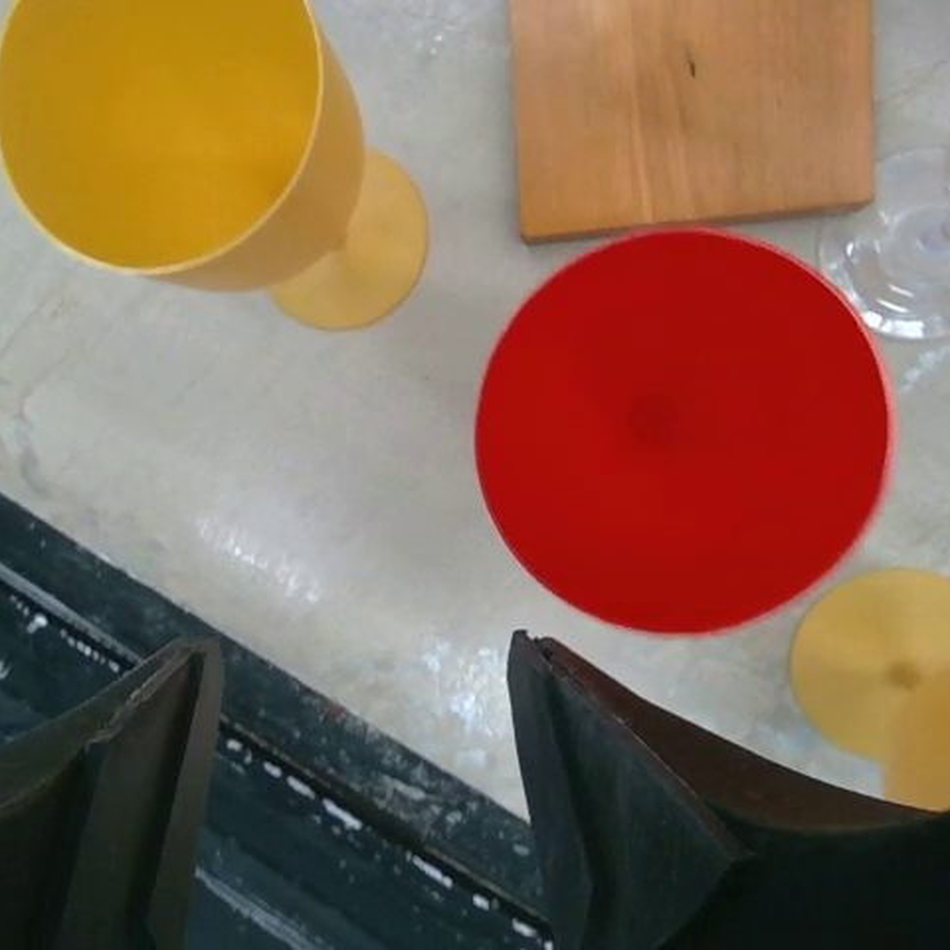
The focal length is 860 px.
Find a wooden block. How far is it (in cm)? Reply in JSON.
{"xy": [691, 99], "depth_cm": 30.2}
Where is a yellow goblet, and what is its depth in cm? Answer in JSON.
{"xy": [196, 173], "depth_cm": 27.5}
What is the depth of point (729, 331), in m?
0.204
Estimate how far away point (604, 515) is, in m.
0.226
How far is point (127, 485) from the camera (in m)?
0.388
